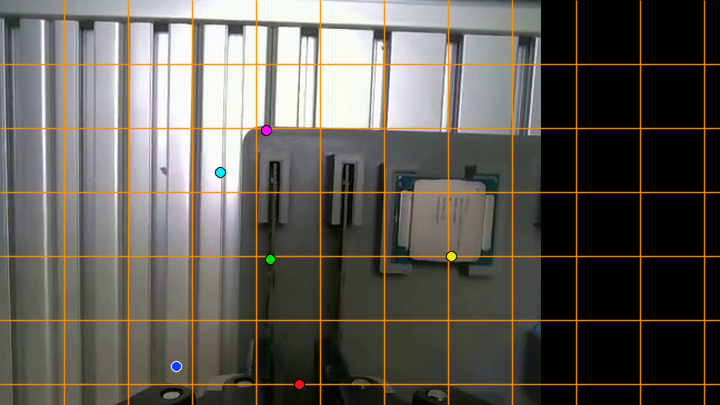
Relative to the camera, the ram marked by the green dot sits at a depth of 233 mm.
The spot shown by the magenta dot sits 235 mm from the camera.
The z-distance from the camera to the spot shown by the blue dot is 246 mm.
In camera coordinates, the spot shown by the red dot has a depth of 238 mm.
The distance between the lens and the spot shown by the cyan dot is 243 mm.
